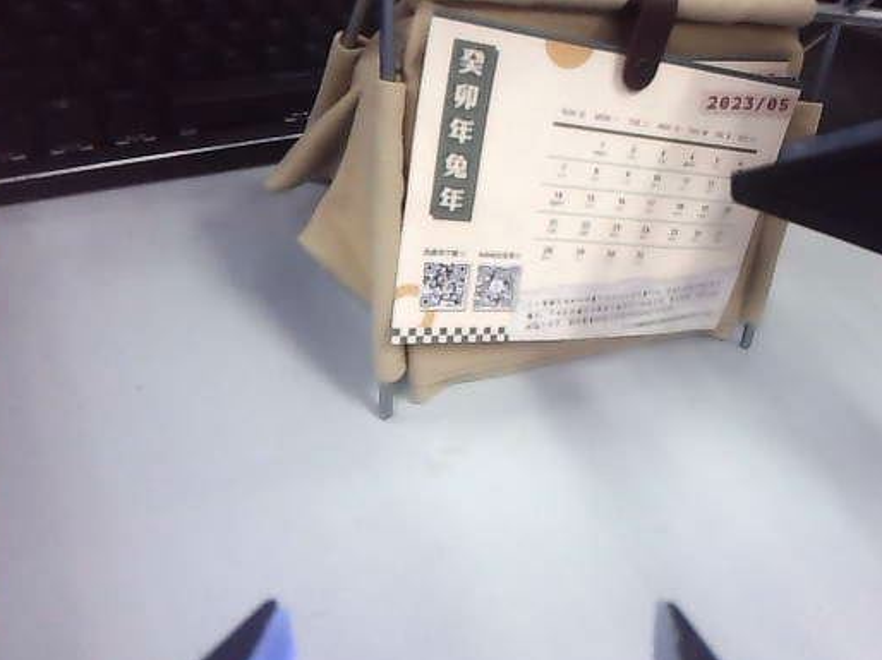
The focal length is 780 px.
[request] Must the jaws be moved left so they line up with the calendar? Answer yes or no.
[reply] No.
[request] Give the along-axis distance from the fingertip plane to the calendar. [cm] Round it.
[reply] The calendar is 20 centimetres ahead.
